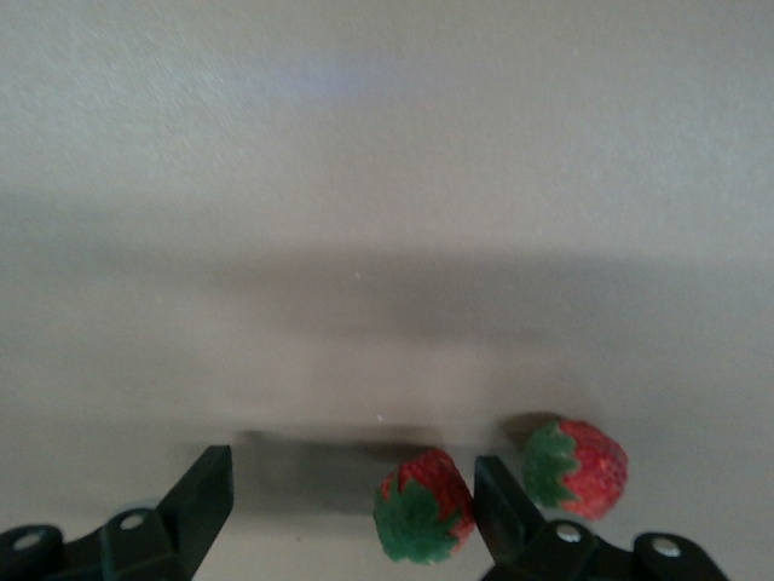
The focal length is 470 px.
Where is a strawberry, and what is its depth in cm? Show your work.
Location: (422, 504)
Edges: (398, 467), (446, 558)
Span in the image = √((446 - 398)² + (558 - 467)²) = 103 px
Physical span ≈ 3.0 cm
Distance = focal length × physical span / span in the image = 470 × 3.0 / 103 = 13.7 cm
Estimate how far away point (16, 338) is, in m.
0.149
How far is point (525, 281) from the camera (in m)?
0.157
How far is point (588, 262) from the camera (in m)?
0.157
